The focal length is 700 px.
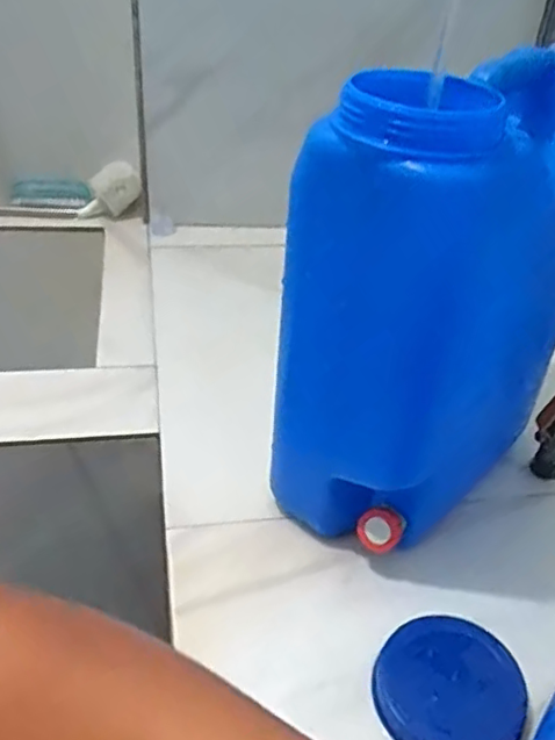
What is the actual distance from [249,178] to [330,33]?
0.279 meters

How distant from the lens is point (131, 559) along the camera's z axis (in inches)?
34.11

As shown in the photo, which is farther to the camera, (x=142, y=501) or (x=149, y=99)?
(x=149, y=99)

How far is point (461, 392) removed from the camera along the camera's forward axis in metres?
0.576

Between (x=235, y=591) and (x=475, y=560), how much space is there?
242 millimetres

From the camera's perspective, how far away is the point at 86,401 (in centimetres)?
84.5

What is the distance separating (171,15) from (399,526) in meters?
0.827

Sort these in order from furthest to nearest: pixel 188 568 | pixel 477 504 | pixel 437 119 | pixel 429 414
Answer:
pixel 477 504 > pixel 188 568 > pixel 429 414 > pixel 437 119

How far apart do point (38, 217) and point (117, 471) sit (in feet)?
1.957

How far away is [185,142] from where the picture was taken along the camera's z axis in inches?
47.77

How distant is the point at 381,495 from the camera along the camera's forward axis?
2.055 feet

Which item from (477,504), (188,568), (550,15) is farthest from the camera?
(550,15)

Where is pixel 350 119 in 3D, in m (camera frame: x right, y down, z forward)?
(0.047, -0.163, 0.460)

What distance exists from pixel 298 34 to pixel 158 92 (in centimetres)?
25.4

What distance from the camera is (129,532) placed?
856mm

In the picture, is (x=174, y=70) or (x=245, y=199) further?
(x=245, y=199)

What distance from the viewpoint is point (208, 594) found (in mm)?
641

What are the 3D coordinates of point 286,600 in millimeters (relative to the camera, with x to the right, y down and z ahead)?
(8, 208, 629)

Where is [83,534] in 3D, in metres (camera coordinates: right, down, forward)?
(-0.234, 0.199, 0.850)

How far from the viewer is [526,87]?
58.1 cm

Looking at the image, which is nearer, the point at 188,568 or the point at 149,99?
the point at 188,568

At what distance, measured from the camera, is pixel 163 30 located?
105.8 cm

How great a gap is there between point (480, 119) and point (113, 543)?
64.0cm
